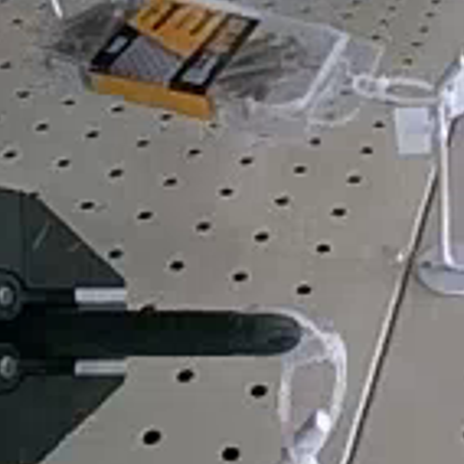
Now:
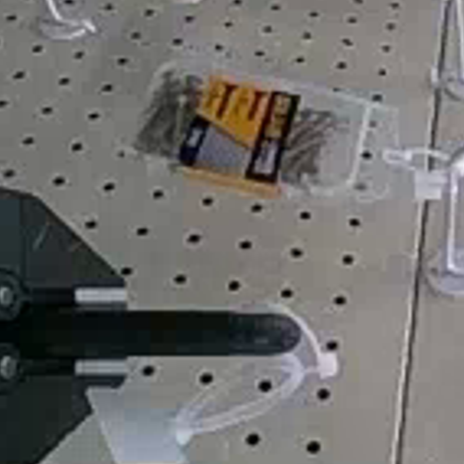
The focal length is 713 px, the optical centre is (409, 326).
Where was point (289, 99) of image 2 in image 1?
[246, 22]
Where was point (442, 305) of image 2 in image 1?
[433, 303]
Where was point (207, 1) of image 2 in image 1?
hidden
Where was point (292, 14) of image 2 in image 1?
hidden
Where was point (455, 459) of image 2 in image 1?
out of view
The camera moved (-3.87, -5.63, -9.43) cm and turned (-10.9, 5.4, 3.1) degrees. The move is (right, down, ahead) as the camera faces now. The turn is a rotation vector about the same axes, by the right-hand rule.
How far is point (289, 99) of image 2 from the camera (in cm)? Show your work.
Same point in image 1: (246, 22)
Lens distortion: small
Without the rotation = (246, 22) rotated by (10.9, -5.4, -3.1) degrees = (128, -154)
Shift in y = -154 - 99 = -253 px
Pixels from centre = -154 - 326 = -480 px
Depth = (focal length · move down - pixels from centre · move ahead) / shift = (713 · (-5.63) - (-480) · (-9.43)) / (-253) = (-4014.19 - 4526.4) / (-253) = -8540.59 / (-253) = 33.8 cm
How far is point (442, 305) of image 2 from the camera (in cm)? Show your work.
Same point in image 1: (433, 303)
Lens distortion: small
Without the rotation = (433, 303) rotated by (10.9, -5.4, -3.1) degrees = (360, 165)
Shift in y = 165 - 305 = -140 px
Pixels from centre = 165 - 326 = -161 px
Depth = (focal length · move down - pixels from centre · move ahead) / shift = (713 · (-5.63) - (-161) · (-9.43)) / (-140) = (-4014.19 - 1518.23) / (-140) = -5532.42 / (-140) = 39.5 cm
